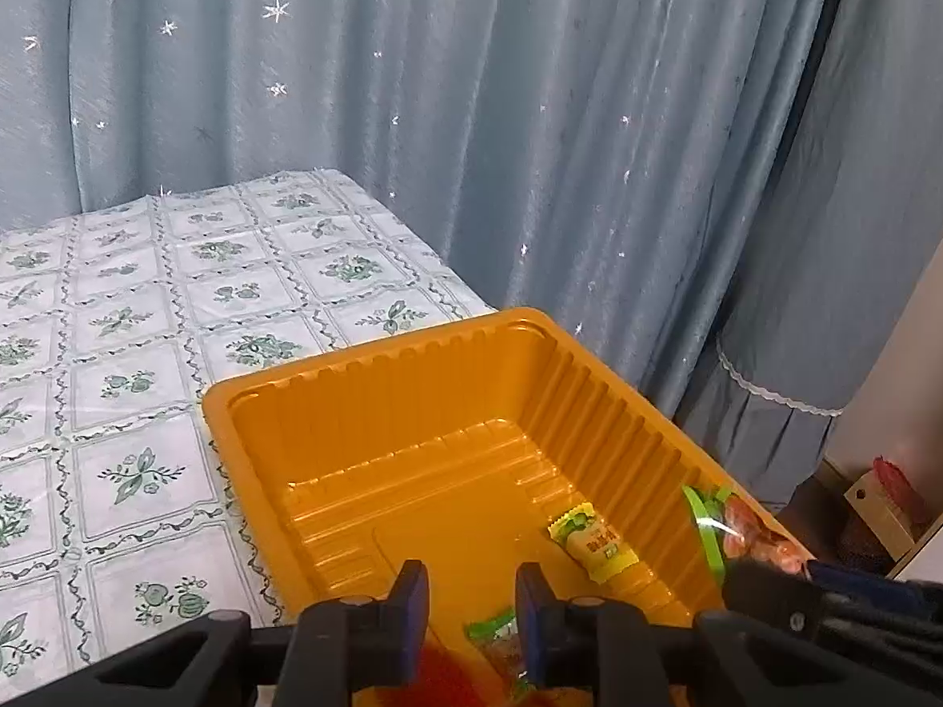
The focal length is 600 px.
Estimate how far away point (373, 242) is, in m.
0.548
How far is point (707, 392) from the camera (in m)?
1.314
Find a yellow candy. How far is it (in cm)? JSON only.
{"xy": [590, 544], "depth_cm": 30.9}
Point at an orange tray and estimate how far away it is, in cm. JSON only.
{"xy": [410, 371], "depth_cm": 33.8}
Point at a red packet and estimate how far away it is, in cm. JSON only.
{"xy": [438, 684], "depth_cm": 24.9}
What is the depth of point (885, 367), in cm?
123.0
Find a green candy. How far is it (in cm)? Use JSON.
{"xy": [498, 636], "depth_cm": 26.1}
